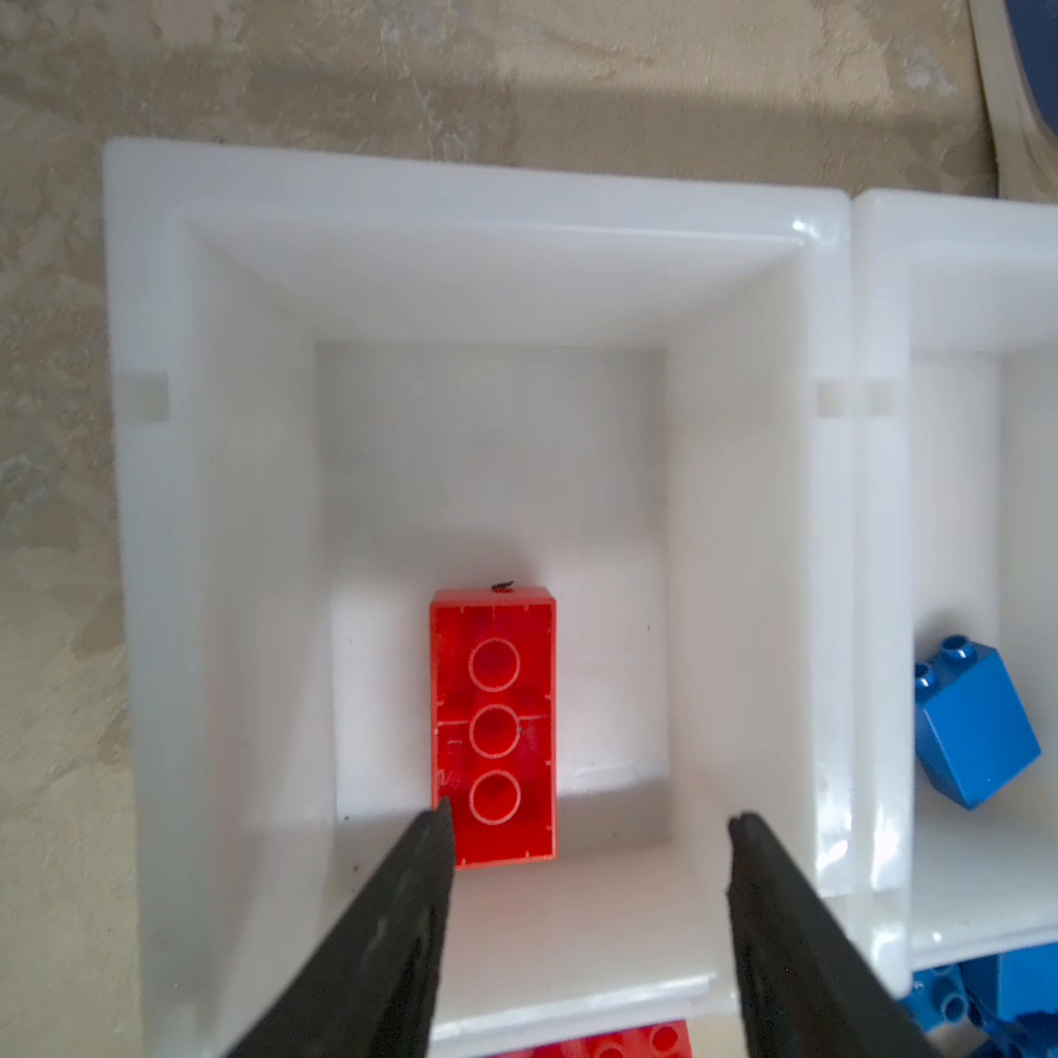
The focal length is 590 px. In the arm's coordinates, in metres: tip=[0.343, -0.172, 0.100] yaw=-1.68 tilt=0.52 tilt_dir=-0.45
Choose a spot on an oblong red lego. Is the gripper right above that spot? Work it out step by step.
Oblong red lego: pixel (492, 729)
Where the gripper would land: (545, 727)
Error right in the image ~ -0.013 m
Error up in the image ~ 0.001 m
Image right, in the arm's axes = (cos(yaw), sin(yaw)) = (cos(-1.68), sin(-1.68)) = (-0.109, -0.994)
Image up, in the arm's axes = (-sin(yaw), cos(yaw)) = (0.994, -0.109)
Move = error right * image right + error up * image up = -0.013 * (-0.109, -0.994) + 0.001 * (0.994, -0.109) = (0.002, 0.013) m
Target = tip + move = (0.343, -0.172) + (0.002, 0.013) = (0.345, -0.159) m
Distance to move = sqrt(0.002**2 + 0.013**2) = 0.013 m
Lined up (within 0.02 m)? 0.013 < 0.02, so yes
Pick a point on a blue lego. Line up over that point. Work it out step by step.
Blue lego: pixel (972, 729)
Where the gripper would land: (545, 727)
Error right in the image ~ 0.135 m
Error up in the image ~ -0.011 m
Image right, in the arm's axes = (cos(yaw), sin(yaw)) = (cos(-1.68), sin(-1.68)) = (-0.109, -0.994)
Image up, in the arm's axes = (-sin(yaw), cos(yaw)) = (0.994, -0.109)
Move = error right * image right + error up * image up = 0.135 * (-0.109, -0.994) + (-0.011) * (0.994, -0.109) = (-0.026, -0.133) m
Target = tip + move = (0.343, -0.172) + (-0.026, -0.133) = (0.317, -0.305) m
Distance to move = sqrt((-0.026)**2 + (-0.133)**2) = 0.136 m
Already lined up (within 0.02 m)? 0.136 >= 0.02, so no
